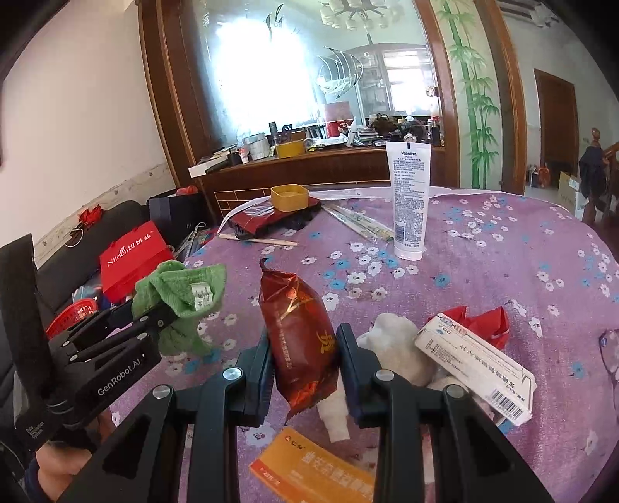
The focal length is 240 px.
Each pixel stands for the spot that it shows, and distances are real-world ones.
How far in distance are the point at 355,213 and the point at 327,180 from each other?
38.3 cm

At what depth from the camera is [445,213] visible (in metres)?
0.41

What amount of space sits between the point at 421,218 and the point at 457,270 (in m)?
0.09

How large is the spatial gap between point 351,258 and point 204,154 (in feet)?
3.98

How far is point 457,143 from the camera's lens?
1.803ft

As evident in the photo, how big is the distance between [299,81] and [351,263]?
892 millimetres

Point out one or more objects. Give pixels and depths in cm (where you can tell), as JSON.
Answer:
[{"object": "Vaseline tube", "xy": [408, 194], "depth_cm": 26.9}, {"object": "orange box", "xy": [317, 472]}, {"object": "white tissue wad", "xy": [399, 348], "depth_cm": 15.4}, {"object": "green cloth", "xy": [182, 286], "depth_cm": 15.4}, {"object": "dark red snack wrapper", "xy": [294, 310], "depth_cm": 10.0}, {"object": "white medicine box", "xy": [476, 368], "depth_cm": 11.6}]

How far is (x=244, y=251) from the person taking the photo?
42.6cm

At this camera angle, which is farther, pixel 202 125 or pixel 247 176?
pixel 202 125

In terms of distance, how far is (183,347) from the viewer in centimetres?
17.6

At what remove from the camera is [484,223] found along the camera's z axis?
350mm

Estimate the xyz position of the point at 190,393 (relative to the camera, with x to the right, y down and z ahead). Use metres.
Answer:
(-0.041, 0.045, 0.069)

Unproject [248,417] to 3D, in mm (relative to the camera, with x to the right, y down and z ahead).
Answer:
(-18, 48, 63)

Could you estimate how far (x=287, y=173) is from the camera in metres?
0.85

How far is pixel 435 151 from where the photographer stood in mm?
593

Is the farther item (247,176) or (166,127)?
(166,127)

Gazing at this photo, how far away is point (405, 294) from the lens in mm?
259

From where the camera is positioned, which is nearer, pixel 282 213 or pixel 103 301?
pixel 282 213
